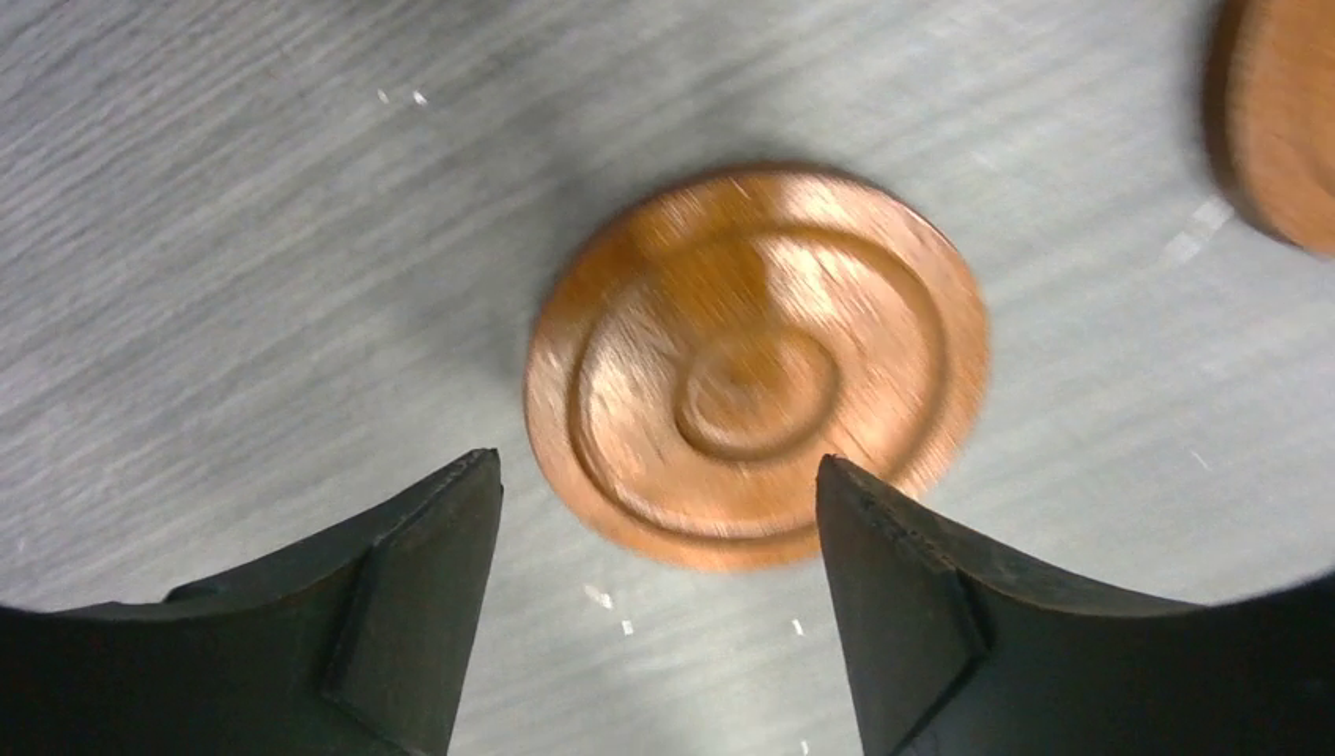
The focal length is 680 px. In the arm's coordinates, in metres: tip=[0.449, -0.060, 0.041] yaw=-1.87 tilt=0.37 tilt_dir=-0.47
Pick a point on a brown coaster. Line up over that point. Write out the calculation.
Brown coaster: pixel (762, 334)
Where the gripper would land: (652, 427)
Gap right in the image ≈ 0.025 m
Gap up in the image ≈ 0.023 m
Image right, in the arm's axes = (cos(yaw), sin(yaw)) = (cos(-1.87), sin(-1.87)) = (-0.295, -0.956)
Image up, in the arm's axes = (-sin(yaw), cos(yaw)) = (0.956, -0.295)
Move = gap right × image right + gap up × image up = 0.025 × (-0.295, -0.956) + 0.023 × (0.956, -0.295) = (0.015, -0.031) m
New position = tip + move = (0.449, -0.060) + (0.015, -0.031) = (0.464, -0.091) m
Length of the move = √(0.015² + (-0.031)²) = 0.034 m
Already lined up (within 0.02 m)? 0.034 ≥ 0.02, so no
